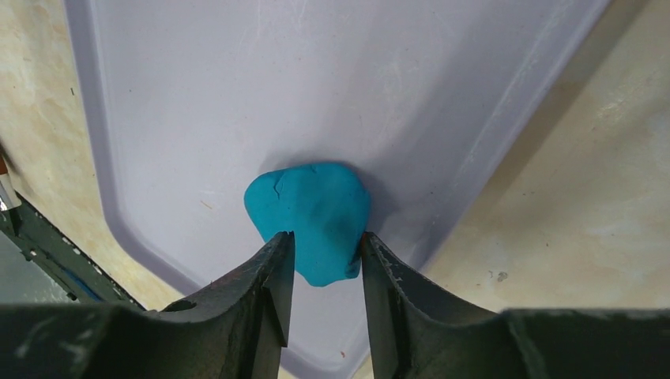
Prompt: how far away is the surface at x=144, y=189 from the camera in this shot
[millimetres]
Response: Around 242 millimetres.

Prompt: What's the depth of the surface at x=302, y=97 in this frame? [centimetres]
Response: Maybe 14.8 centimetres.

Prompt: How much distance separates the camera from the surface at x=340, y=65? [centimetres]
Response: Close to 13.4 centimetres.

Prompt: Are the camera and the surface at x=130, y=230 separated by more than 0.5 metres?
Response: No

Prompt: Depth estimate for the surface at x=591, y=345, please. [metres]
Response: About 0.032 metres from the camera.

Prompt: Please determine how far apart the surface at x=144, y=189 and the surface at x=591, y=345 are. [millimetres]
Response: That's roughly 265 millimetres.

